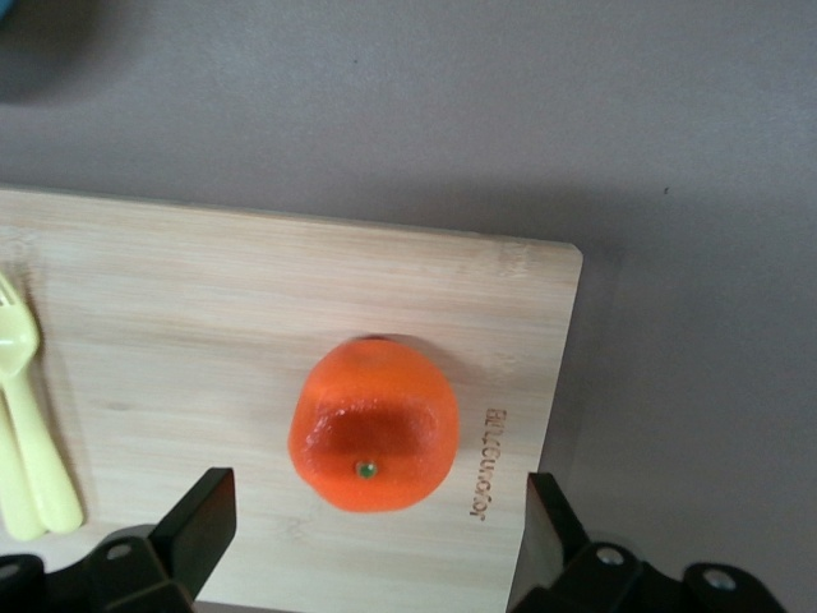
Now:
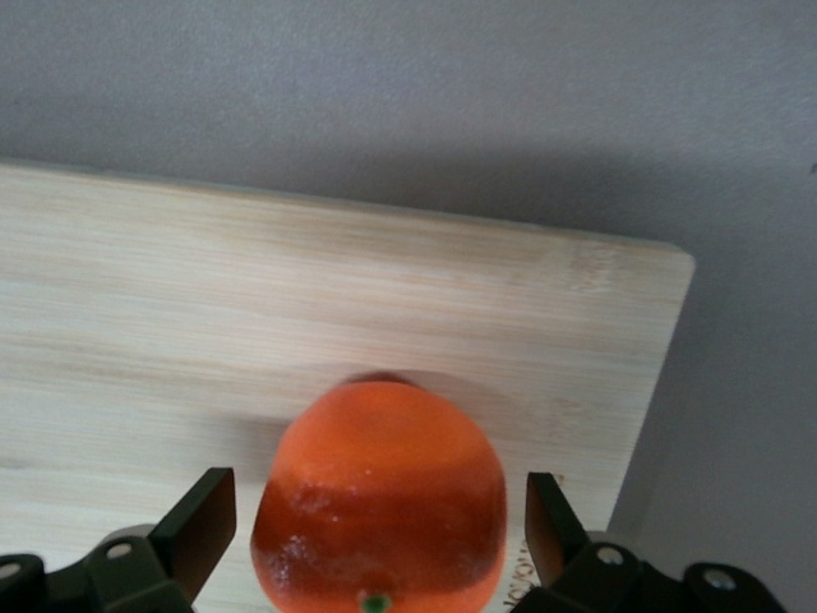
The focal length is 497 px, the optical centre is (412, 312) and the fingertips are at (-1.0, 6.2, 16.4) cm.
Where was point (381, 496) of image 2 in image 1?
[370, 403]
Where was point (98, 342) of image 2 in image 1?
[183, 318]
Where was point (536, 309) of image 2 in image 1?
[477, 290]
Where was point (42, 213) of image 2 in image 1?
[150, 232]
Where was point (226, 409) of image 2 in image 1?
[268, 364]
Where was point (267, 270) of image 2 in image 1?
[296, 266]
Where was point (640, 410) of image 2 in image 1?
[556, 361]
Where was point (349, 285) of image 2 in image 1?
[350, 275]
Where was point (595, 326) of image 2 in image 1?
[519, 301]
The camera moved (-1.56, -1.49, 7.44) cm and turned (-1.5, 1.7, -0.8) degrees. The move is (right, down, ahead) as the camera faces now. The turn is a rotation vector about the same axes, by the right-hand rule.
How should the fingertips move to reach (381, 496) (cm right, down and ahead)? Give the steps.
Match in image 1: (370, 403)
Lens distortion: small
With the camera's turn undone = (370, 403) rotated by (1.5, -1.7, 0.8) degrees = (354, 389)
Disparity in y = 389 − 496 = -107 px
Pixels from centre = 389 − 312 = 77 px
Depth = (focal length × move down − pixels from centre × move ahead) ÷ disparity = (497 × (-1.49) − 77 × 7.44) ÷ (-107) = (-740.53 − 572.88) ÷ (-107) = -1313.41 ÷ (-107) = 12.3 cm
Right of the camera = (x − centre x) × depth ÷ focal length = (381 − 412) × 12.3 ÷ 497 = -0.8 cm
Down from the camera = (y − centre y) × depth ÷ focal length = (496 − 312) × 12.3 ÷ 497 = 4.6 cm
From the fingertips = (right, down, depth) − fingertips = (-0.8, 4.6, 12.3) − (-1.0, 6.2, 16.4) = (0.2, -1.6, -4.1) cm
Between the fingers? no
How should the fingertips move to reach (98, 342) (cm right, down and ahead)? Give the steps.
Match in image 1: (183, 318)
Lens distortion: small
With the camera's turn undone = (183, 318) rotated by (1.5, -1.7, 0.8) degrees = (165, 302)
Disparity in x = 165 − 98 = 67 px
Pixels from centre = 165 − 412 = -247 px
Depth = (focal length × move right − pixels from centre × move ahead) ÷ disparity = (497 × (-1.56) − (-247) × 7.44) ÷ 67 = (-775.32 − (-1837.68)) ÷ 67 = 1062.36 ÷ 67 = 15.9 cm
Right of the camera = (x − centre x) × depth ÷ focal length = (98 − 412) × 15.9 ÷ 497 = -10.0 cm
Down from the camera = (y − centre y) × depth ÷ focal length = (342 − 312) × 15.9 ÷ 497 = 1.0 cm
From the fingertips = (right, down, depth) − fingertips = (-10.0, 1.0, 15.9) − (-1.0, 6.2, 16.4) = (-9.0, -5.2, -0.5) cm
Between the fingers? no
